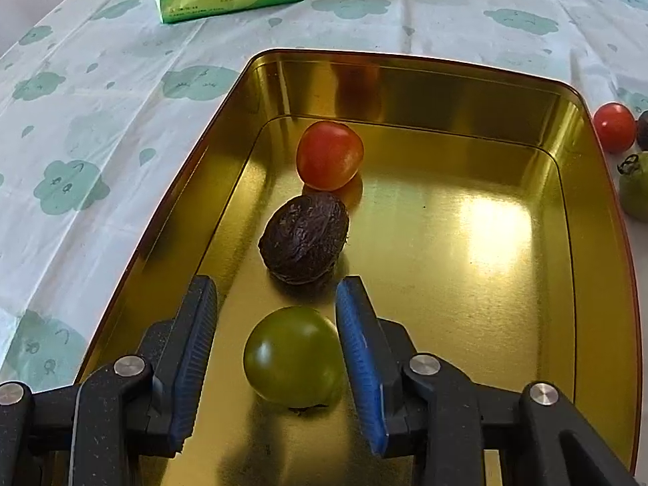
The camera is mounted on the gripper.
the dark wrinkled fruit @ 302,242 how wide That'd be about 3.2 centimeters.
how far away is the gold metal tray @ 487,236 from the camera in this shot That's 17.5 centimeters.
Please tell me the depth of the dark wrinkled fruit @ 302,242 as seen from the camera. It's 15.7 centimeters away.
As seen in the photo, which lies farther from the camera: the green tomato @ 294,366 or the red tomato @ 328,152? Looks like the red tomato.
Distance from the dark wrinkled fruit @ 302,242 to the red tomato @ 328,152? roughly 5.2 centimeters
